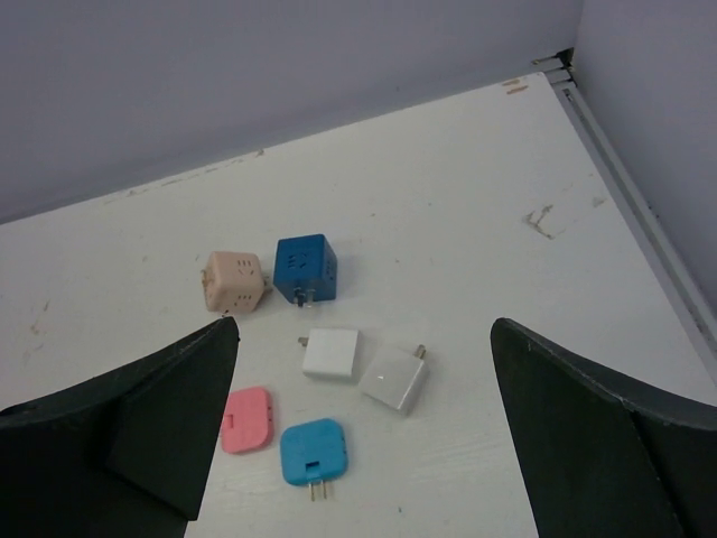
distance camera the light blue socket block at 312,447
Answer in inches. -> 17.3 in
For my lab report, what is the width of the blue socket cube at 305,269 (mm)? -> 73 mm
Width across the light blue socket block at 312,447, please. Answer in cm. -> 6.6 cm
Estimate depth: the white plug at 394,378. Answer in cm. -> 44.3 cm
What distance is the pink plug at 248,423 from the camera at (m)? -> 0.467 m
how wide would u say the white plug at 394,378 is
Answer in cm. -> 5.4 cm
